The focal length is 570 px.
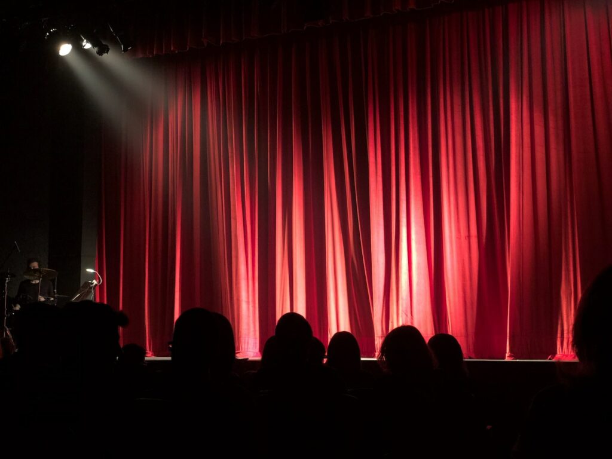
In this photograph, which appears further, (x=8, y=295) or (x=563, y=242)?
(x=8, y=295)

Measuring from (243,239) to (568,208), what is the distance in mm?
3655

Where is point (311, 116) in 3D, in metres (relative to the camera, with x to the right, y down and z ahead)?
(0.07, -1.38, 6.93)

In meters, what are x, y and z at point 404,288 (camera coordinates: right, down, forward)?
(1.09, 0.66, 6.29)

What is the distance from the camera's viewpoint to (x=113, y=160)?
7.70 meters

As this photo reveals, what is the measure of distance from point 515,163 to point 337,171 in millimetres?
2005

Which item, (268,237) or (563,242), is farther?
(268,237)

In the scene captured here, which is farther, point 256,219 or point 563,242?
point 256,219

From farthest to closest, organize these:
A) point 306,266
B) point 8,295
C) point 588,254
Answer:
point 8,295, point 306,266, point 588,254

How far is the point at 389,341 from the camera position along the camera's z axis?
2.49m

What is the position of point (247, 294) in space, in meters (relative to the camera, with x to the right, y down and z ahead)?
(-0.71, 0.79, 6.89)

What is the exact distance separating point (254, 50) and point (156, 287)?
3302 millimetres

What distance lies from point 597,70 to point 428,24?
1879 millimetres

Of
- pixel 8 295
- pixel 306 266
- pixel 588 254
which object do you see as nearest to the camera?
pixel 588 254

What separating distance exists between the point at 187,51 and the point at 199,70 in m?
0.32

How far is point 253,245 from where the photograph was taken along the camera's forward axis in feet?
22.9

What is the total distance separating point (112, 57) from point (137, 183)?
184 centimetres

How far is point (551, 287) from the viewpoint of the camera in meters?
5.77

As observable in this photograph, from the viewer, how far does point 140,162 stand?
7.56m

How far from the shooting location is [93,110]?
7852 mm

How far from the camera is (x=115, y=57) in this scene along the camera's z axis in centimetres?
781

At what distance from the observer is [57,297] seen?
7.38m

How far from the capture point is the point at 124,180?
759 cm
